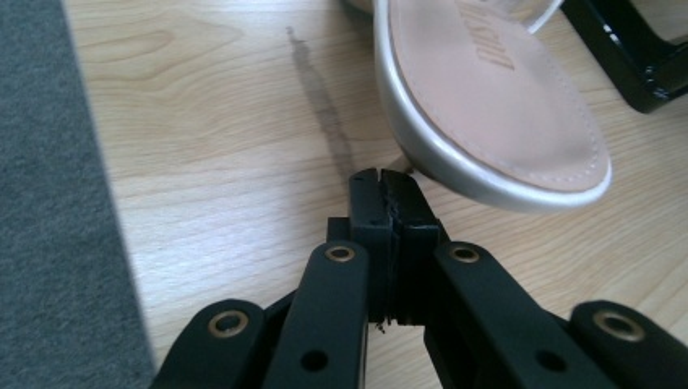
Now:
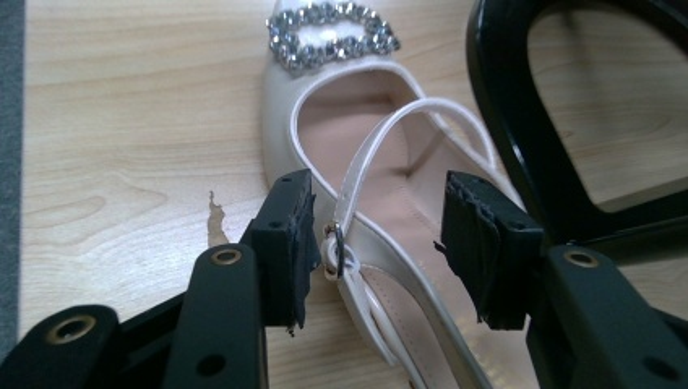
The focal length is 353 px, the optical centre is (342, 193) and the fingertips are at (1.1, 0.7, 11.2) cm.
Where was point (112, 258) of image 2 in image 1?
[197, 93]
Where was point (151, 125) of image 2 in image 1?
out of view
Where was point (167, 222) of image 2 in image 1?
[250, 57]
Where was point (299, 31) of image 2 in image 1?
out of view
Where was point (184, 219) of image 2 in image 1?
[267, 54]
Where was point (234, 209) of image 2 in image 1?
[318, 44]
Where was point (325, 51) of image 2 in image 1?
out of view
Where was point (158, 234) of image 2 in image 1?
[242, 68]
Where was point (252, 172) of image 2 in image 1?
[327, 9]
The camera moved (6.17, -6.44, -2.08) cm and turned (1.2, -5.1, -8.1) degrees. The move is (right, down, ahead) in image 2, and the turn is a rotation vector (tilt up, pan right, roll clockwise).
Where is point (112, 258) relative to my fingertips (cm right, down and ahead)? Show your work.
In image 1: (197, 93)
Lens distortion: small
With the camera's turn undone = (197, 93) rotated by (-1.2, 5.1, 8.1) degrees = (247, 87)
Disparity in y = 87 - 258 = -171 px
Pixels from centre = 87 - 193 = -106 px
Depth = (focal length × move down - pixels from centre × move ahead) / disparity = (353 × (-6.44) - (-106) × (-2.08)) / (-171) = (-2273.32 - 220.48) / (-171) = -2493.8 / (-171) = 14.6 cm
Right of the camera = (x - centre x) × depth / focal length = (112 - 342) × 14.6 / 353 = -9.5 cm
Down from the camera = (y - centre y) × depth / focal length = (258 - 193) × 14.6 / 353 = 2.7 cm
From the fingertips = (right, down, depth) - fingertips = (-9.5, 2.7, 14.6) - (1.1, 0.7, 11.2) = (-10.6, 2.0, 3.4) cm
Would closing now pinch that exact spot? no
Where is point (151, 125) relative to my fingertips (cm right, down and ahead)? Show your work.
In image 1: out of view, so can't triangulate
Estimated depth ≈ 16.7 cm
Right of the camera = (x - centre x) × depth / focal length = (151 - 342) × 16.7 / 353 = -9.0 cm
Down from the camera = (y - centre y) × depth / focal length = (125 - 193) × 16.7 / 353 = -3.2 cm
From the fingertips = (right, down, depth) - fingertips = (-9.0, -3.2, 16.7) - (1.1, 0.7, 11.2) = (-10.1, -3.9, 5.5) cm
Would closing now pinch that exact spot? no
